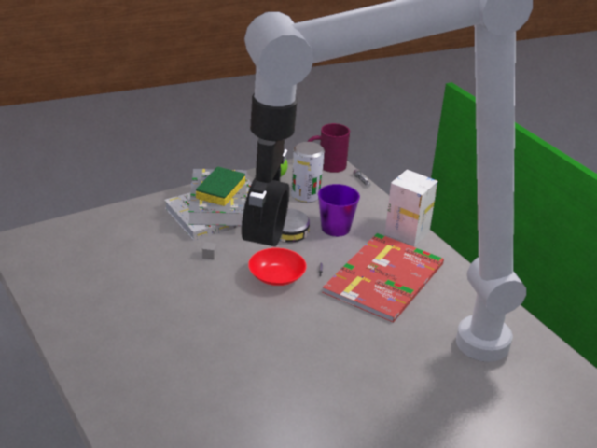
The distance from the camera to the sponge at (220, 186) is 6.3 feet.
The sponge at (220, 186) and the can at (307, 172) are 0.6 feet apart.
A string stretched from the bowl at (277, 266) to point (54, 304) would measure 1.4 feet.
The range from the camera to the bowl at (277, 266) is 5.9 feet.
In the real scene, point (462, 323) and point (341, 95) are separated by 9.6 feet, point to point.
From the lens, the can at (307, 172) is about 6.5 feet away.
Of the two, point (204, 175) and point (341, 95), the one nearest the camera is point (204, 175).
